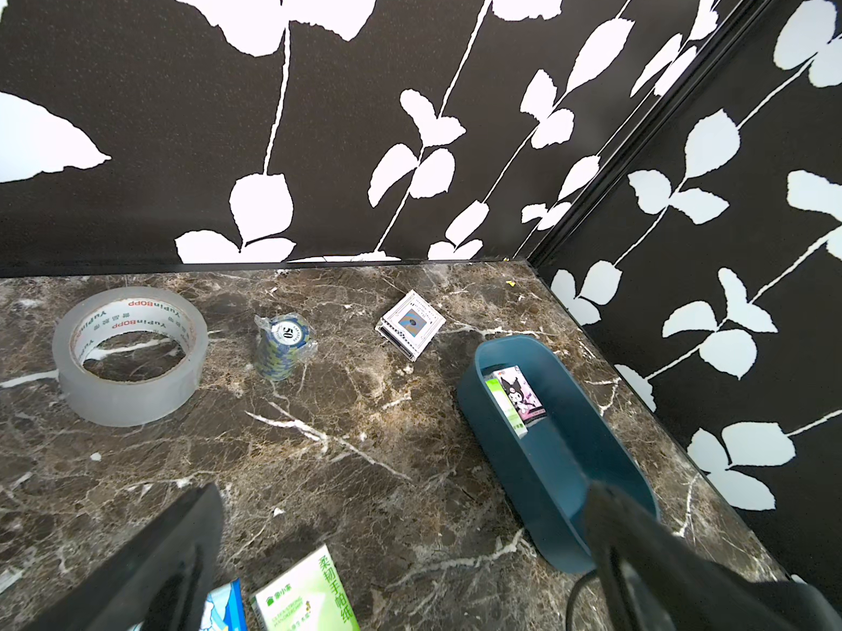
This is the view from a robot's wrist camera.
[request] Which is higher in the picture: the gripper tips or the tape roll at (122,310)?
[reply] The tape roll at (122,310).
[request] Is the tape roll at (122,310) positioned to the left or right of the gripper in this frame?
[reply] Left.
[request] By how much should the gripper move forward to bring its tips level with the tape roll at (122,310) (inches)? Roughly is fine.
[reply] Approximately 8 inches.
